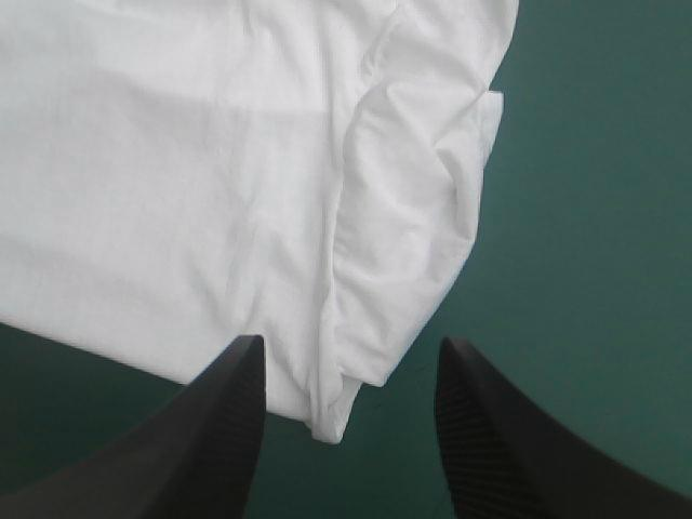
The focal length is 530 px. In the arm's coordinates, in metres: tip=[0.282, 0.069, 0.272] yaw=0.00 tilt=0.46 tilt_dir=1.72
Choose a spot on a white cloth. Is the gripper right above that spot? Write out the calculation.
White cloth: at (227, 168)
Spot straight below the gripper: (367, 322)
Offset right in the image: about -0.089 m
Offset up in the image: about 0.089 m
Image right, in the arm's axes = (cos(yaw), sin(yaw)) = (cos(0.00), sin(0.00)) = (1.000, 0.000)
Image up, in the arm's axes = (-sin(yaw), cos(yaw)) = (0.000, 1.000)
Move = offset right * image right + offset up * image up = -0.089 * (1.000, 0.000) + 0.089 * (0.000, 1.000) = (-0.089, 0.089) m
Target = tip + move = (0.282, 0.069) + (-0.089, 0.089) = (0.193, 0.158) m
Length of the move = sqrt((-0.089)^2 + 0.089^2) = 0.126 m
Lined up (within 0.02 m)? 0.126 >= 0.02, so no
